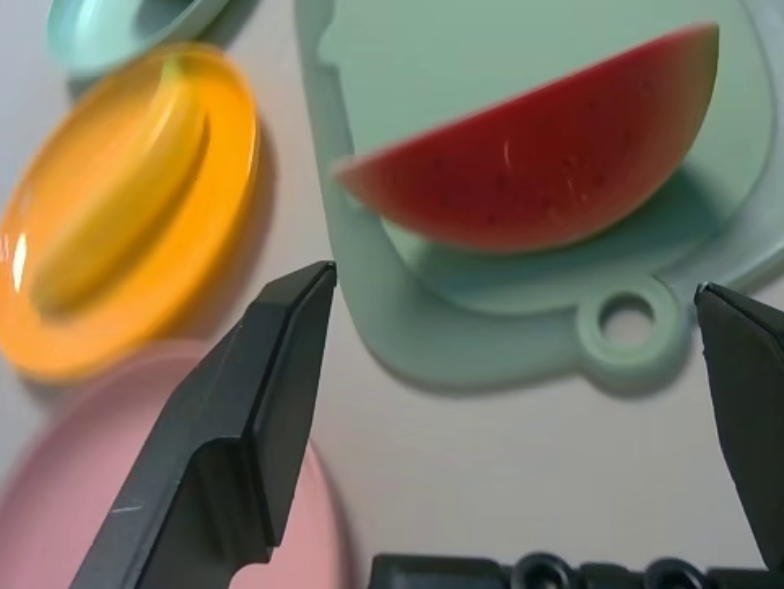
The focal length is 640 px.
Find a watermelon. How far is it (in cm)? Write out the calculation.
Location: (545, 168)
Edges: (399, 224), (708, 104)
Size in the image = √((708 − 399)² + (224 − 104)²) = 331 px
Physical size ≈ 11.3 cm
Depth = focal length × physical size / size in the image = 640 × 11.3 / 331 = 21.8 cm
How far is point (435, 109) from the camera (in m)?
0.31
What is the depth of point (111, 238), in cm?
35.4
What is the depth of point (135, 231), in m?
0.36
